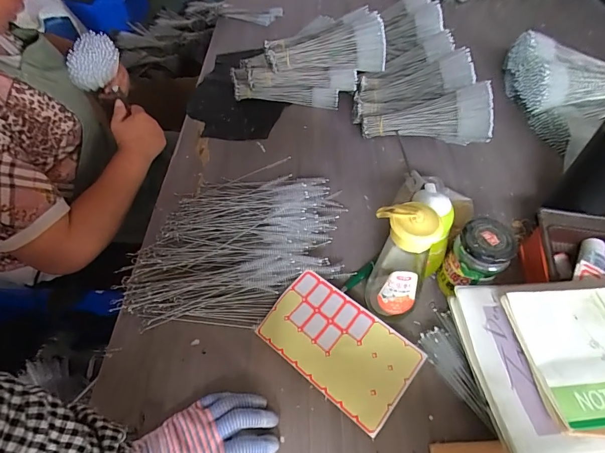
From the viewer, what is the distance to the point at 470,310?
427 mm

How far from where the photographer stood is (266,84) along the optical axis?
76.5 centimetres

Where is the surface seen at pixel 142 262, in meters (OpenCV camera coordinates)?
(-0.250, 0.056, 0.566)

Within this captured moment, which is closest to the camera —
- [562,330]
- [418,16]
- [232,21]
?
[562,330]

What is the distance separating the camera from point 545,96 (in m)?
0.67

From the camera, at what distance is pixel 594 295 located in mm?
423

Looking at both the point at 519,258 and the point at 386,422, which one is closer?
the point at 386,422

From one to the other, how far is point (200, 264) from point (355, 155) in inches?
14.44

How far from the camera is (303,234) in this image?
0.55 metres

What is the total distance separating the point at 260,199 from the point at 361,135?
0.28m

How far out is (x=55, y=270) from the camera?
57.2 centimetres

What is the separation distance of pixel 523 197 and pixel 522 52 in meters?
0.31

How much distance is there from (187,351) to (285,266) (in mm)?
176

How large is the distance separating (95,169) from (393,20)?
29.38 inches

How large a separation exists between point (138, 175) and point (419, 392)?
55.7 centimetres

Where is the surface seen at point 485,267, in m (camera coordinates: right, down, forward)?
(0.225, 0.051, 0.447)

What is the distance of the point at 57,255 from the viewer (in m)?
0.57

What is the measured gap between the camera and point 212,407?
423mm

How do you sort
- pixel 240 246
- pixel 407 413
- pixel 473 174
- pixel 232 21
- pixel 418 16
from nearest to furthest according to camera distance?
pixel 407 413 < pixel 240 246 < pixel 473 174 < pixel 418 16 < pixel 232 21

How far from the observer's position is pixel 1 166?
0.49 metres

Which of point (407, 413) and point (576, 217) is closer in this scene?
point (407, 413)

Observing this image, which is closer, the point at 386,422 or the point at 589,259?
the point at 386,422

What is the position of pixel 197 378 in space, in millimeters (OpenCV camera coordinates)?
(-138, 199, 477)
